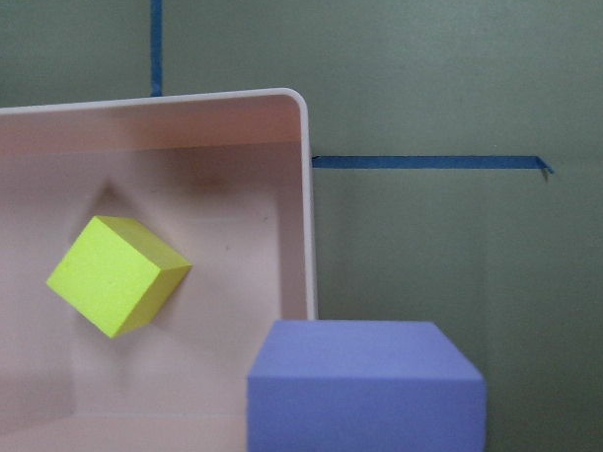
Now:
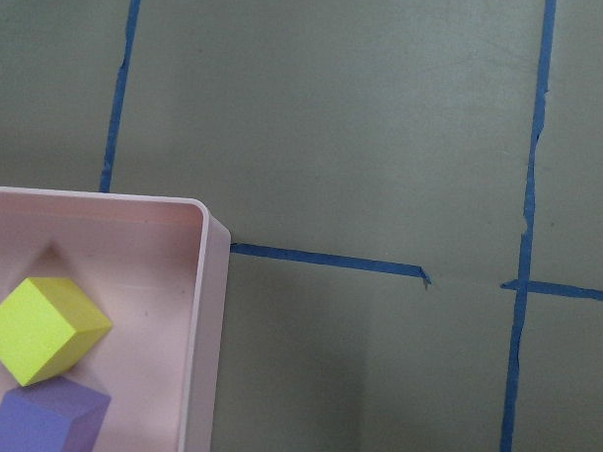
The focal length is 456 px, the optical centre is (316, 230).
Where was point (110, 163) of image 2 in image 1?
[158, 83]
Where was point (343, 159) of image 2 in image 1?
[432, 41]
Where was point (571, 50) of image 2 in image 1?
out of view
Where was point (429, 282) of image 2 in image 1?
[550, 172]
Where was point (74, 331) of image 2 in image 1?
[159, 269]
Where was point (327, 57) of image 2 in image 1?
out of view
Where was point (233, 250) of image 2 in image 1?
[315, 164]
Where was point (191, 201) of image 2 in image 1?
[284, 91]
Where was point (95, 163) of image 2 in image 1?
[141, 85]
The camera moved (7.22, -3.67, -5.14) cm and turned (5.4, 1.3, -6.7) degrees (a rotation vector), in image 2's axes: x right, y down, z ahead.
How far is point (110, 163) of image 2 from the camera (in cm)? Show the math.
Match in image 1: (158, 83)
Lens distortion: small
With the camera's turn undone = (158, 83) rotated by (-5.4, -1.3, 6.7) degrees = (166, 111)
Shift in x = 166 - 110 = 56 px
Pixels from centre = 166 - 316 = -150 px
Depth = (focal length * move right - pixels from centre * move ahead) / shift = (456 * 7.22 - (-150) * (-5.14)) / 56 = (3292.32 - 771) / 56 = 2521.32 / 56 = 45.0 cm
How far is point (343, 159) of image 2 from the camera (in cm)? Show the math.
Match in image 1: (432, 41)
Lens distortion: small
With the camera's turn undone = (432, 41) rotated by (-5.4, -1.3, 6.7) degrees = (436, 104)
Shift in x = 436 - 343 = 93 px
Pixels from centre = 436 - 316 = 120 px
Depth = (focal length * move right - pixels from centre * move ahead) / shift = (456 * 7.22 - 120 * (-5.14)) / 93 = (3292.32 - (-616.8)) / 93 = 3909.12 / 93 = 42.0 cm
